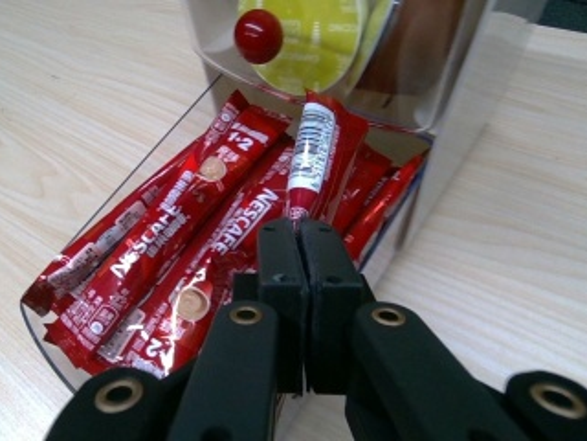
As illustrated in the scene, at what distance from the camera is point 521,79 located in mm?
328

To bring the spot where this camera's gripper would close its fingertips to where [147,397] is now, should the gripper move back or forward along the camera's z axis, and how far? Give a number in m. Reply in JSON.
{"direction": "back", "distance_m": 0.060}

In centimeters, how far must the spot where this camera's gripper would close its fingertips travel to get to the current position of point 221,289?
7.0

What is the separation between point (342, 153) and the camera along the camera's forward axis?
0.445ft

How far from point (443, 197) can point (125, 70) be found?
305 mm

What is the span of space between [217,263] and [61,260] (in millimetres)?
69

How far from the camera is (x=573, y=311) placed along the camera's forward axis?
0.22 meters

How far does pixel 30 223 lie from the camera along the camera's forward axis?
0.27 metres

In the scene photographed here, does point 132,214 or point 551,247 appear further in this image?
point 551,247

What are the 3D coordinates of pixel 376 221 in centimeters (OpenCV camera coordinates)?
(3.3, 0.0, 16.3)

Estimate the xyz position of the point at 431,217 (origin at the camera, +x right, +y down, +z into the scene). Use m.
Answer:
(0.085, -0.002, 0.258)

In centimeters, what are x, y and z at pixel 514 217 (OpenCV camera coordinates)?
(13.3, -0.2, 25.5)

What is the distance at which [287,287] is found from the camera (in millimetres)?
77

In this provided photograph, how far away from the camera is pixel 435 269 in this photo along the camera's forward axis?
9.32 inches

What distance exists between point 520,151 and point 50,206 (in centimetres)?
33.3

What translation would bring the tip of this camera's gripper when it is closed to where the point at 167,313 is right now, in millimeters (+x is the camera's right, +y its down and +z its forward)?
(-51, 33, 51)

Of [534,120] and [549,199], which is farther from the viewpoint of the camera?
[534,120]

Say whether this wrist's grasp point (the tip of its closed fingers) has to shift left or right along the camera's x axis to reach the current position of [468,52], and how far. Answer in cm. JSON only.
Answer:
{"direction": "right", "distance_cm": 5.5}

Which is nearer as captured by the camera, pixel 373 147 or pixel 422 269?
pixel 373 147

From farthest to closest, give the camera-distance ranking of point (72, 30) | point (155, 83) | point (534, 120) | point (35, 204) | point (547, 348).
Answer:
point (72, 30) → point (155, 83) → point (534, 120) → point (35, 204) → point (547, 348)

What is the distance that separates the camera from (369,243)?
0.16 m

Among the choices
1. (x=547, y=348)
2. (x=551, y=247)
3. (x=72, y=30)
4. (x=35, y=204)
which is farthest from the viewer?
(x=72, y=30)

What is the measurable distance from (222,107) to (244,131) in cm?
3.4

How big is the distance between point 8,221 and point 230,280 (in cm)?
20.5

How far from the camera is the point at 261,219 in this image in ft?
0.59

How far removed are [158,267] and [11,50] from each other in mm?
401

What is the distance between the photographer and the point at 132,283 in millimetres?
164
